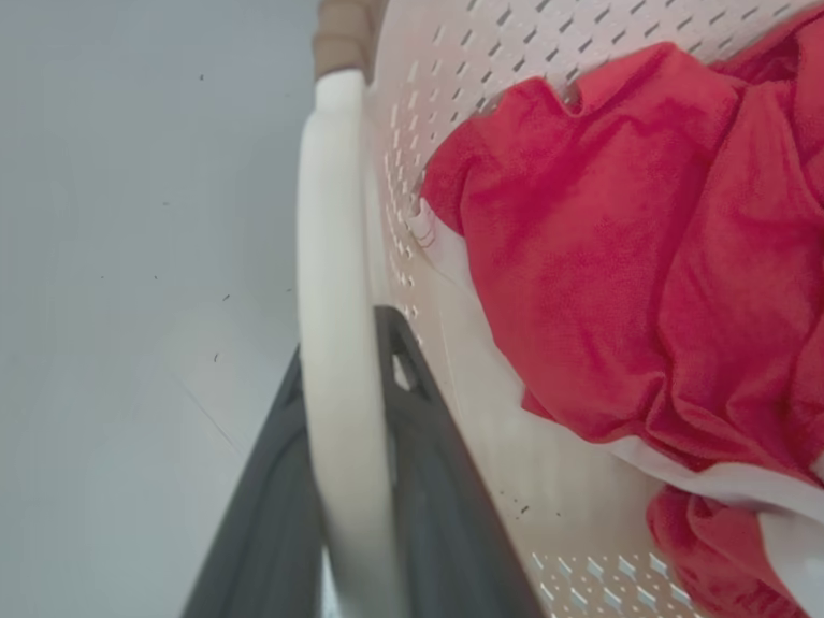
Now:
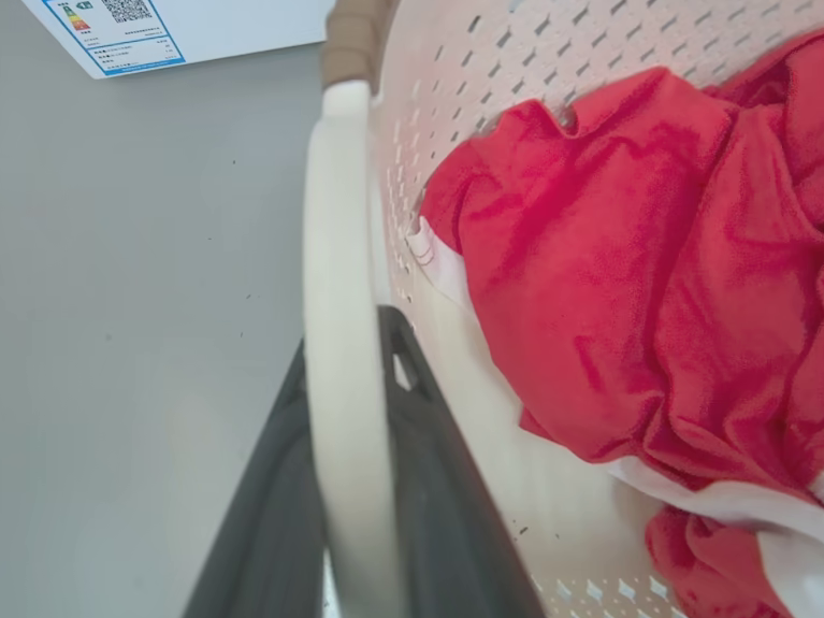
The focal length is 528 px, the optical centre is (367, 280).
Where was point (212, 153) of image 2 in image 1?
[194, 252]
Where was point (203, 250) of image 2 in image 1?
[187, 362]
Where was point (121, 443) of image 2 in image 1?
[108, 565]
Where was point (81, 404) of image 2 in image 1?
[64, 523]
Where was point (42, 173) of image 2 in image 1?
[14, 270]
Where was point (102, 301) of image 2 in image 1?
[82, 414]
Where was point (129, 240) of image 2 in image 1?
[108, 348]
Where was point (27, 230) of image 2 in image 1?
[1, 334]
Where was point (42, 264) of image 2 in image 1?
[18, 372]
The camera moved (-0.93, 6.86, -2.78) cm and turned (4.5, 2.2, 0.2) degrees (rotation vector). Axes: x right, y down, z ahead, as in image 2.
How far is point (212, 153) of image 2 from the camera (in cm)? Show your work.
Match in image 1: (194, 252)
Lens distortion: small
With the camera's turn undone = (194, 252) rotated by (-4.5, -2.2, -0.2) degrees = (171, 294)
Shift in y = 294 - 153 = 141 px
Pixels from centre = 294 - 280 = 14 px
Depth = (focal length × move down - pixels from centre × move ahead) / shift = (528 × 6.86 - 14 × (-2.78)) / 141 = (3622.08 - (-38.92)) / 141 = 3661 / 141 = 26.0 cm
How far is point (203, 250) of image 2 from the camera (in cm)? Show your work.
Match in image 1: (187, 362)
Lens distortion: small
With the camera's turn undone = (187, 362) rotated by (-4.5, -2.2, -0.2) degrees = (161, 407)
Shift in y = 407 - 250 = 157 px
Pixels from centre = 407 - 280 = 127 px
Depth = (focal length × move down - pixels from centre × move ahead) / shift = (528 × 6.86 - 127 × (-2.78)) / 157 = (3622.08 - (-353.06)) / 157 = 3975.14 / 157 = 25.3 cm
